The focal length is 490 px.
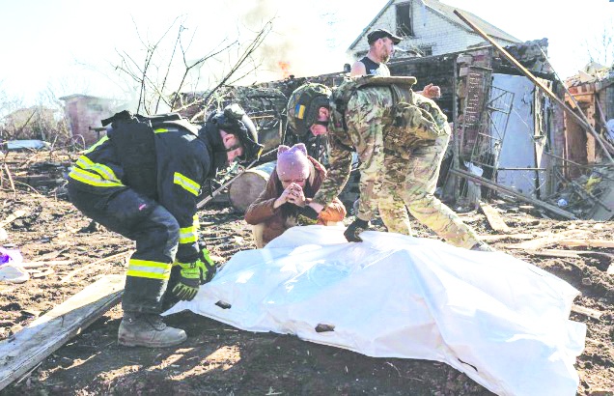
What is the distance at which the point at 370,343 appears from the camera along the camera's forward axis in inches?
101

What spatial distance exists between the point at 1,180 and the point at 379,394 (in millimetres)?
11847

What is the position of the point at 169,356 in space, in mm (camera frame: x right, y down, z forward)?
(-775, 895, 2785)

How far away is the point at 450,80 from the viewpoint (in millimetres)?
10672

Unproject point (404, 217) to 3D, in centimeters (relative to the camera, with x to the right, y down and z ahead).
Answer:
(78, 16, 396)

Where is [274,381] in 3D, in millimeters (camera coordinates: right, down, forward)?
(-163, 927, 2492)

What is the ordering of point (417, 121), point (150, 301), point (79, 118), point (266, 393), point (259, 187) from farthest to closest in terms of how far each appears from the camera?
1. point (79, 118)
2. point (259, 187)
3. point (417, 121)
4. point (150, 301)
5. point (266, 393)

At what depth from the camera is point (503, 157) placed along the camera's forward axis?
11344 millimetres

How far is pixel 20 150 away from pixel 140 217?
23.4m

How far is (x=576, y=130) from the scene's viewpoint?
46.3 feet

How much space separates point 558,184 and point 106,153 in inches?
456

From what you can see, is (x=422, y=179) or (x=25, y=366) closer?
(x=25, y=366)

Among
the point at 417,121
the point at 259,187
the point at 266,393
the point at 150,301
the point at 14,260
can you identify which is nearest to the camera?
the point at 266,393

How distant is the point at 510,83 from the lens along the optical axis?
1105cm

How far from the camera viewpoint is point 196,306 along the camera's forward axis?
10.8ft

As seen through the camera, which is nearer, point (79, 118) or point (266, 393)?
point (266, 393)

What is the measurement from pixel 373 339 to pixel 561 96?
10.9 m

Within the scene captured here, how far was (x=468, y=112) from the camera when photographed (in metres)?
10.4

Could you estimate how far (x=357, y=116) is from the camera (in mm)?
3273

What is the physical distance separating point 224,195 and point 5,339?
235 inches

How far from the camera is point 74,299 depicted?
366 cm

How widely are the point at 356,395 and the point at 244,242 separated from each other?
386 cm

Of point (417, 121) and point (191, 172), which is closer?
point (191, 172)
